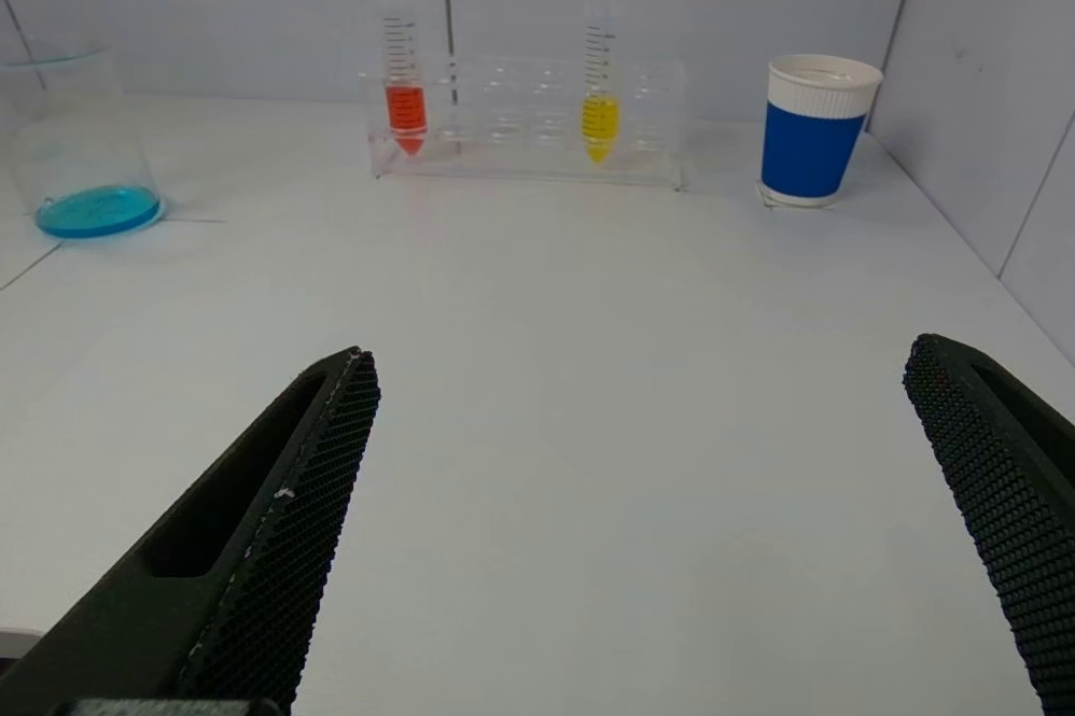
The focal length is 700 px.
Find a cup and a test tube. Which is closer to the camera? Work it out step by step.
Cup: at (824, 85), depth ~ 45.5 cm
Test tube: at (413, 94), depth ~ 51.5 cm
Comparison: 45.5 < 51.5
Closer to the camera: cup
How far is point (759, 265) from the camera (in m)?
0.445
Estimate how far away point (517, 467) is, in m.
0.296
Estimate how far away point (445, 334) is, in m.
0.372
